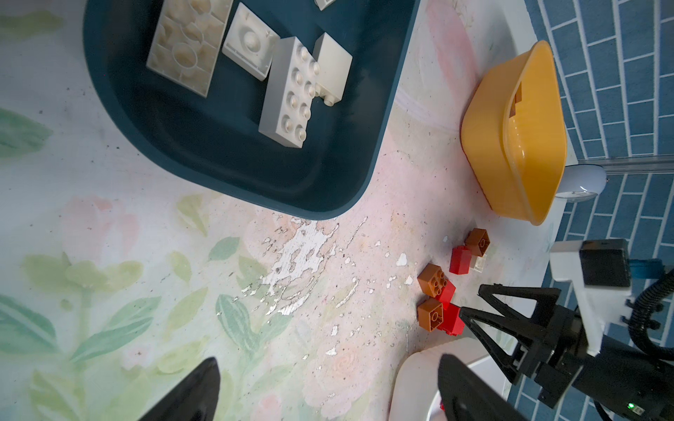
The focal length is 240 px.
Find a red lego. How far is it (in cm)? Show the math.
Location: (460, 264)
Opposite edges: (458, 274), (463, 245)
Span in the image = sqrt((463 - 458)^2 + (274 - 245)^2) = 29 px
Actual span ≈ 4.4 cm
Distance = focal length * actual span / span in the image = 240 * 4.4 / 29 = 36.4 cm
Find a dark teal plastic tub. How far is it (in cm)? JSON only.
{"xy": [197, 135], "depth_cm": 17.0}
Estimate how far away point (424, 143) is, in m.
0.309
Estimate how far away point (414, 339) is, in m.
0.361
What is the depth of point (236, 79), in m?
0.179
